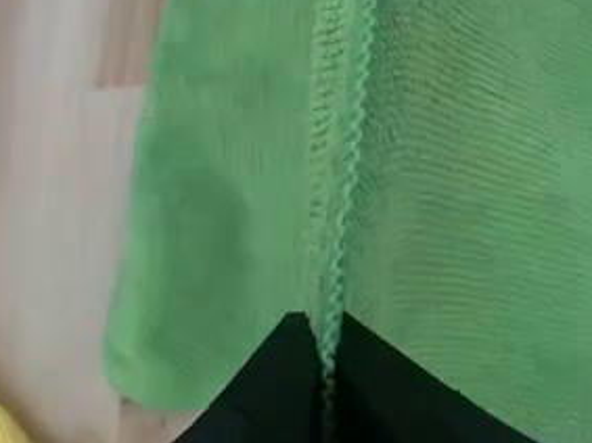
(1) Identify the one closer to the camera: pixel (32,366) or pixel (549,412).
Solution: pixel (549,412)
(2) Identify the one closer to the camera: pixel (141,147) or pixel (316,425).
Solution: pixel (316,425)
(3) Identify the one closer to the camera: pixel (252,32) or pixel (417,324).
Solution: pixel (417,324)
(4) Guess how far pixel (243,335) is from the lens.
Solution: 208 mm
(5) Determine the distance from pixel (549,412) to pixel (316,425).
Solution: 117 mm
